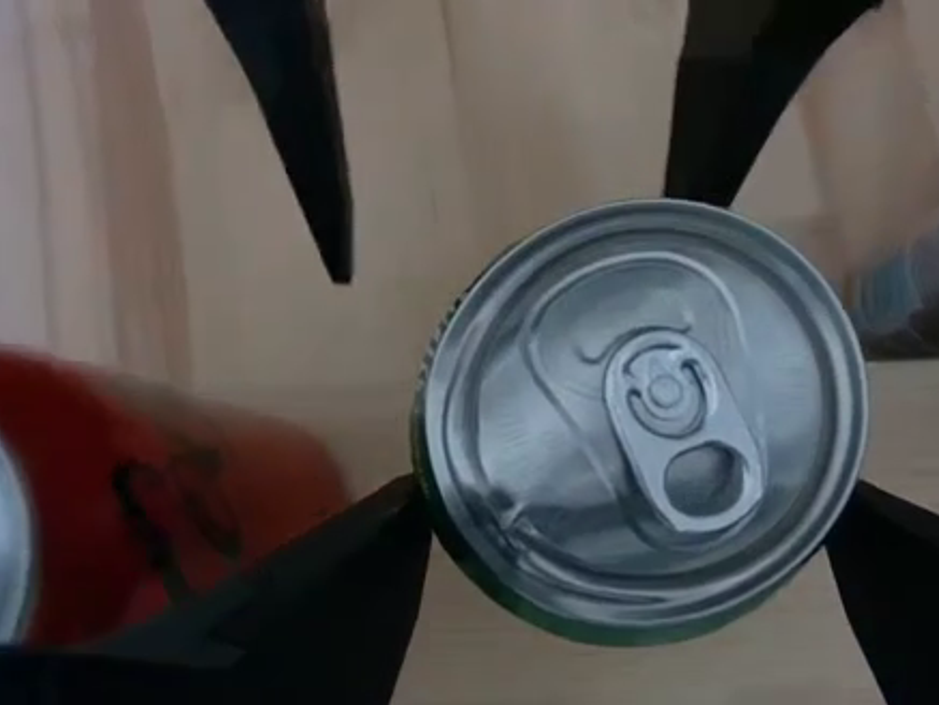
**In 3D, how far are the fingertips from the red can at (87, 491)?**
Around 7.8 centimeters to the red can at (87, 491).

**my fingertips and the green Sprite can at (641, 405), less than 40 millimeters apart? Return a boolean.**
True

